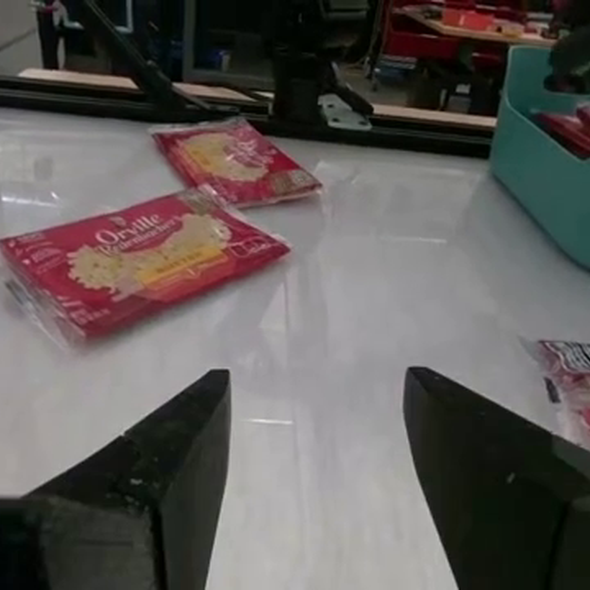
- How far ahead along the tool axis is the red popcorn bag at pixel (104, 269) from the TCP? (Unit: centimeters)
- About 20.9 cm along the axis.
- What left-right shift would put the TCP in line with the red popcorn bag at pixel (104, 269)? (Unit: centimeters)
- Just about 10.8 cm left.
